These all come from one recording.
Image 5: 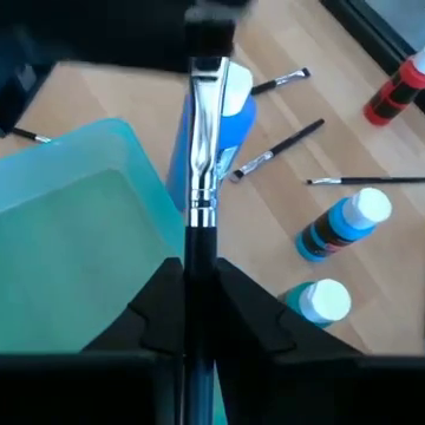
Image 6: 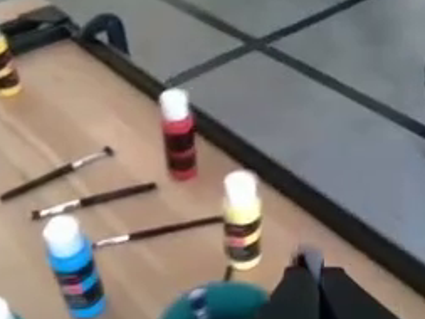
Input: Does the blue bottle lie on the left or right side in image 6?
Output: left
